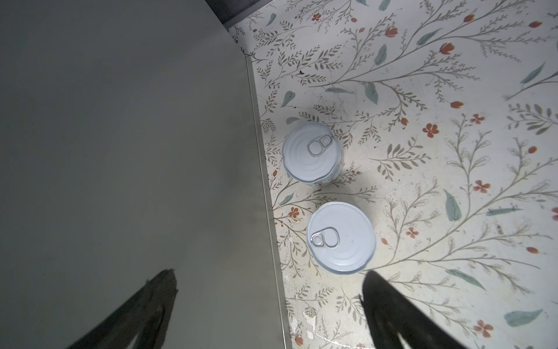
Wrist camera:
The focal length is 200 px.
| point-to-point distance the spot at pixel x=414, y=290–the floor at x=423, y=151 | 16.0 cm. |
| the floor at x=423, y=151 z distance from camera | 25.2 cm. |
| d_depth(the spot at pixel x=367, y=46, the spot at pixel x=414, y=290) | 6.7 cm. |
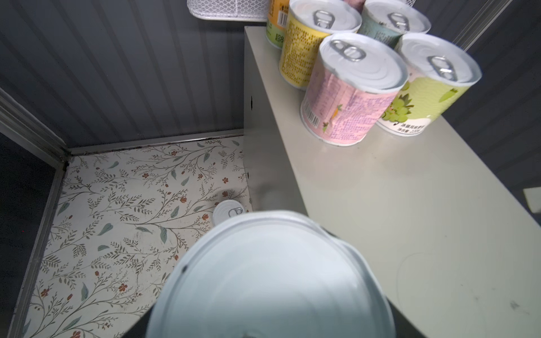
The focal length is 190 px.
| point-to-point distance the seventh can at x=269, y=278–the spot at pixel x=270, y=322 | 1.2 cm. |
| the seventh can at x=269, y=278 z distance from camera | 6.5 cm. |
| d_depth(the spot at pixel x=134, y=99, the spot at pixel x=475, y=212) | 31.3 cm. |
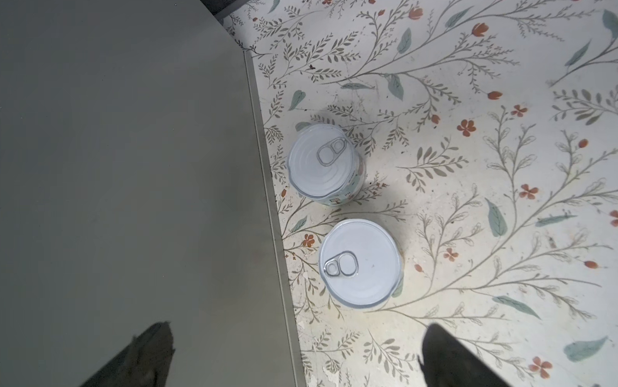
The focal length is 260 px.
| point-to-point distance the spot at pixel x=253, y=13–the spot at pixel x=597, y=319 | 53.7 cm. |
| the spot at pixel x=592, y=316 z distance from camera | 22.6 cm. |
| d_depth(the spot at pixel x=253, y=13, the spot at pixel x=597, y=319) | 20.1 cm. |
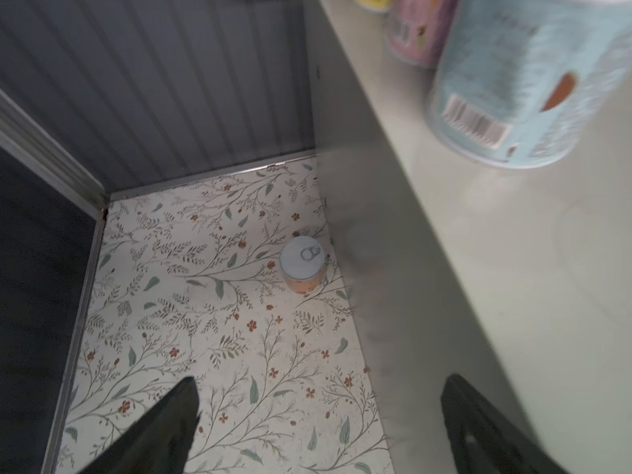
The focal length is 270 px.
| point-to-point distance the spot at pixel x=374, y=63–the orange can at x=304, y=266 | 30.0 cm. |
| the orange can at x=304, y=266 z distance from camera | 43.0 cm. |
| d_depth(the spot at pixel x=154, y=209, the spot at pixel x=215, y=389) | 17.7 cm. |
